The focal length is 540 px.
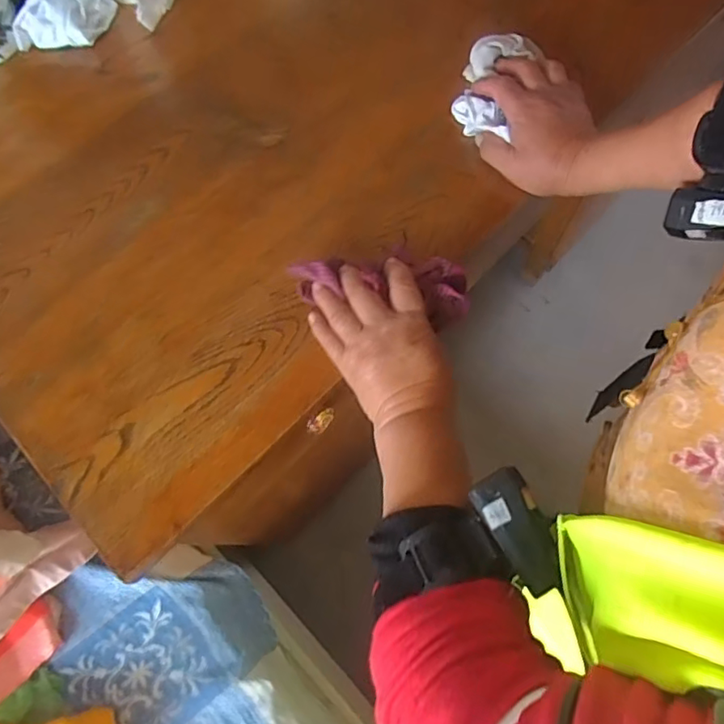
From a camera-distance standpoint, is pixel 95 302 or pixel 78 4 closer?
pixel 95 302

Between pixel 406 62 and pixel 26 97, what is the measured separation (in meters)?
0.405

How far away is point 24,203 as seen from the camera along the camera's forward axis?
0.518 meters

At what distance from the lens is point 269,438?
0.443 meters

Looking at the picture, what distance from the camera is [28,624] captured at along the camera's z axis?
2.224 ft

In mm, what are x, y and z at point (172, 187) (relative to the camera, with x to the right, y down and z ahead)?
(-185, -172, 523)

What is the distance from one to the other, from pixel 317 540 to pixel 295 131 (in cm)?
88.5

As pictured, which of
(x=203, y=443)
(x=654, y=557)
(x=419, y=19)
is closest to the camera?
(x=654, y=557)

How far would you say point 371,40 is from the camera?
0.555 metres

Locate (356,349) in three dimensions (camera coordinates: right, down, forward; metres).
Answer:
(-0.004, -0.011, 0.429)

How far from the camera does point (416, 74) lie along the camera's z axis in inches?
21.74

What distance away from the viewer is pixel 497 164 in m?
0.502

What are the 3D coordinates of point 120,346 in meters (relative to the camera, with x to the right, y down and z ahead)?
(-0.208, -0.015, 0.474)

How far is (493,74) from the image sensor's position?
51.3 cm

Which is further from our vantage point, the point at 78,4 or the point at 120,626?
the point at 120,626

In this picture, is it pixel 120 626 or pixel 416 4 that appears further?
pixel 120 626

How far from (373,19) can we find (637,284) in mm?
987

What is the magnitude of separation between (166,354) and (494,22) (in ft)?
1.696

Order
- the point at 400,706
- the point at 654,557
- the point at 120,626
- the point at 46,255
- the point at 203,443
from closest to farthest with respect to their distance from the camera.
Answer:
the point at 654,557 < the point at 400,706 < the point at 203,443 < the point at 46,255 < the point at 120,626

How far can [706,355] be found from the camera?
20.7 cm

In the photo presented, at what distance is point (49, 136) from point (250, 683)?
651 millimetres

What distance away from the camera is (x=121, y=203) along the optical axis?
1.706ft

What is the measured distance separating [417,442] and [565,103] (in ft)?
1.120
